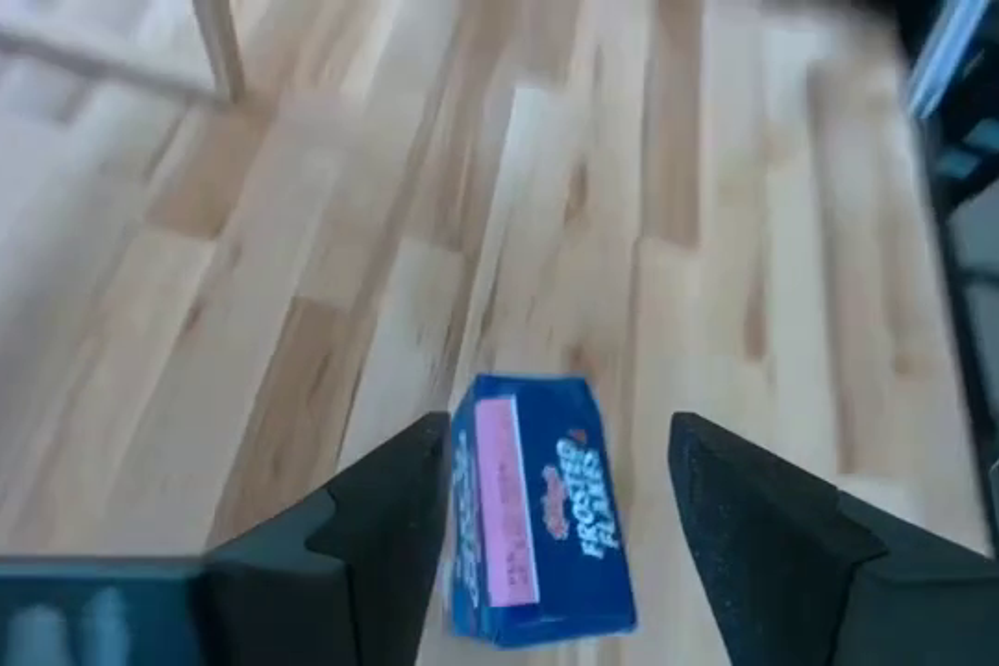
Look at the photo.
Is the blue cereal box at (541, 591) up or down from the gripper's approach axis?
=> Go down.
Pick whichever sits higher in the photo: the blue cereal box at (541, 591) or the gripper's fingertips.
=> In the photo, the gripper's fingertips appear higher than the blue cereal box at (541, 591).
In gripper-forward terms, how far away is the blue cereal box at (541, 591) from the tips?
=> Roughly 0.026 m ahead of the tips.
